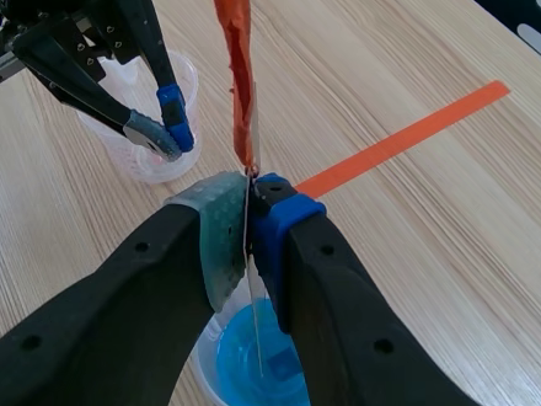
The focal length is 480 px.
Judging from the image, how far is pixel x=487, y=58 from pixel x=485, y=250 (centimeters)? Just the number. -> 21.6
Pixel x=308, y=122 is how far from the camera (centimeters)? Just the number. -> 45.4
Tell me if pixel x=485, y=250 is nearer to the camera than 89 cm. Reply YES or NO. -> YES
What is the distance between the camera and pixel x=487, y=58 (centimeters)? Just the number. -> 48.1
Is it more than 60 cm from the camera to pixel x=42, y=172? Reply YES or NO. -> NO
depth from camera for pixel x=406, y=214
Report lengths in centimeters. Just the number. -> 40.7
